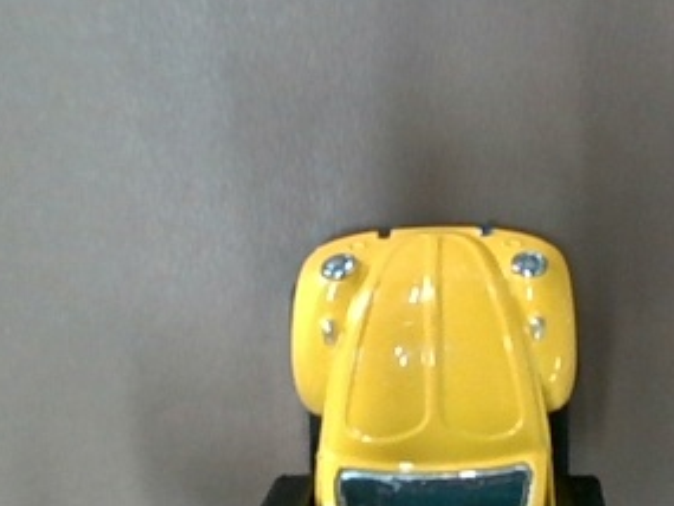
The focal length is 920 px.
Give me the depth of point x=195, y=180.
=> 0.169 meters from the camera.
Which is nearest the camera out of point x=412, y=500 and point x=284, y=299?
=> Point x=412, y=500 is nearer.
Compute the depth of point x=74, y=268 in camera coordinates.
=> It's about 0.174 meters away.
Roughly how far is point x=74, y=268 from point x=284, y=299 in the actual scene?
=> About 0.038 meters apart.
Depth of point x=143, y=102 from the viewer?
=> Close to 0.167 meters.
